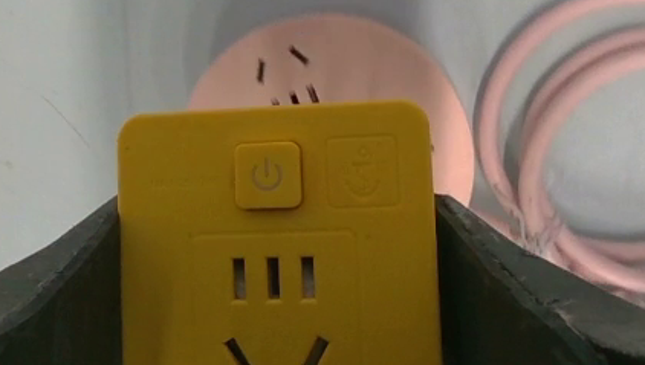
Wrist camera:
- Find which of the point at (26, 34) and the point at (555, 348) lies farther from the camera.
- The point at (26, 34)
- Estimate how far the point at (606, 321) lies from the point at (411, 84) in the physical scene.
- 139 millimeters
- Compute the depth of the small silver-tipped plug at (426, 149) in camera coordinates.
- Not in view
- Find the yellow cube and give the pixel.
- (280, 268)
